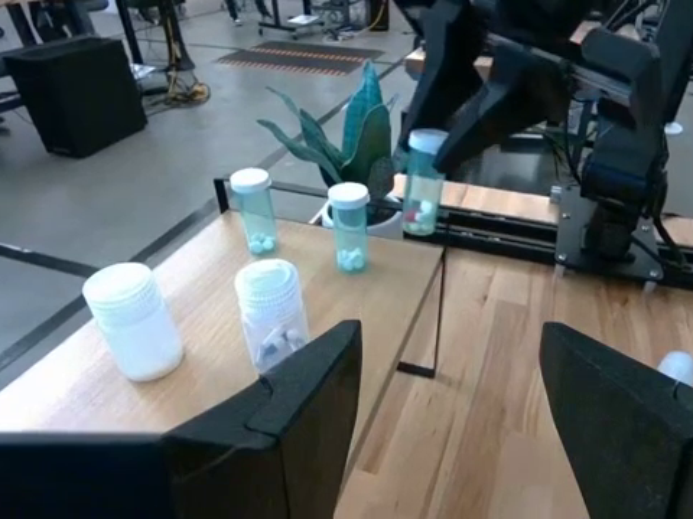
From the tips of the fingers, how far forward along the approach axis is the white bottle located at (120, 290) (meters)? 0.118 m
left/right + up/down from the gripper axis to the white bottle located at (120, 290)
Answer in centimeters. Left by 16.0 cm, down by 3.7 cm
